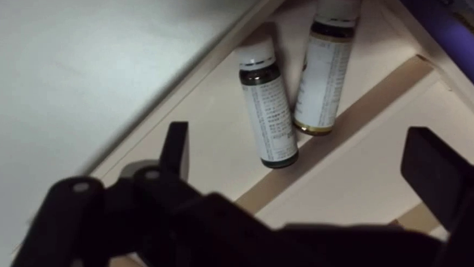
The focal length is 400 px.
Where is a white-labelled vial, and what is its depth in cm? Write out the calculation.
Pixel: (273, 119)
Endpoints: (252, 45), (283, 167)
Size in the image = √((283 - 252)² + (167 - 45)²) = 126 px
Actual size ≈ 7.3 cm
Distance from the camera = focal length × actual size / size in the image = 400 × 7.3 / 126 = 23.2 cm
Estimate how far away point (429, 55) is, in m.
0.206
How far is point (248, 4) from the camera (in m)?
0.229
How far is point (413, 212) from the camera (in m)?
0.267
